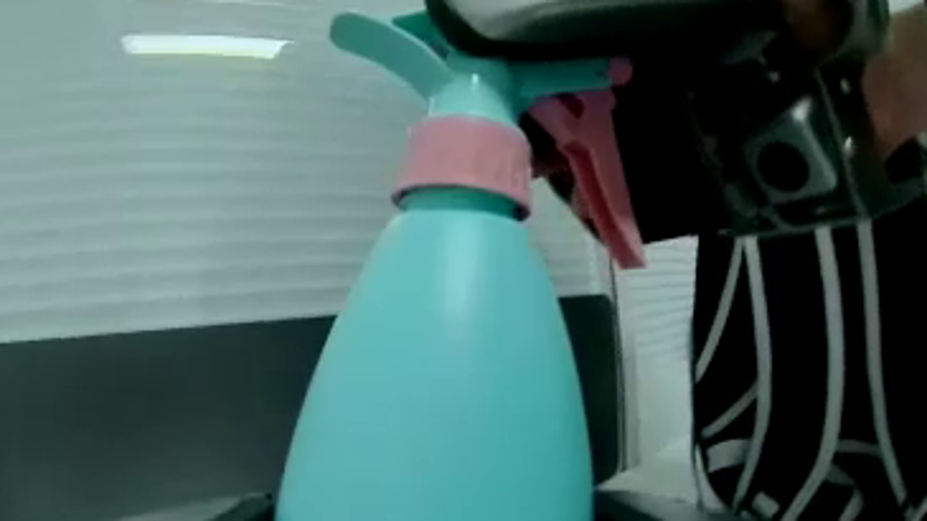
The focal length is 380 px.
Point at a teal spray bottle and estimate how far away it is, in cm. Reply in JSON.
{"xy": [440, 499], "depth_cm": 6.8}
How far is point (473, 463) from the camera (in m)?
0.069
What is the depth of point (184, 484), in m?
0.242
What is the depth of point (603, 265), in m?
0.523
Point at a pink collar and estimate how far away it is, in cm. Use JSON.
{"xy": [458, 163], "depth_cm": 8.5}
